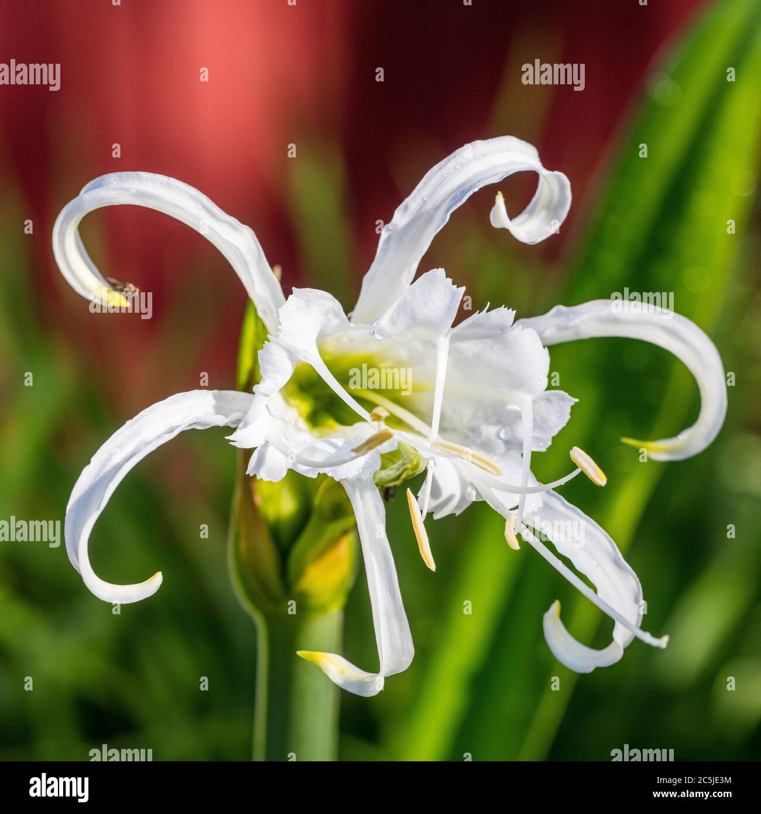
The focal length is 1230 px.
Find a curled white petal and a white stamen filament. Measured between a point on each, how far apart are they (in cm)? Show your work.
Curled white petal: pixel (177, 208), depth: about 20.3 cm
White stamen filament: pixel (436, 410), depth: about 19.8 cm
Difference across the image: about 5.4 cm
Depth difference = 20.3 - 19.8 = 0.5 cm
Straight-line distance = sqrt(difference across the image^2 + depth difference^2) = sqrt(5.4^2 + 0.5^2) = 5.4 cm
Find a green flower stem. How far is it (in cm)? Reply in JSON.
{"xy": [295, 688], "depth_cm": 21.6}
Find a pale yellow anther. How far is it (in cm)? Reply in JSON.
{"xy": [420, 530], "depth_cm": 19.8}
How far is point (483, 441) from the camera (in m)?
0.211
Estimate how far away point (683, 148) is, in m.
0.256
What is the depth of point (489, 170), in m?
0.208
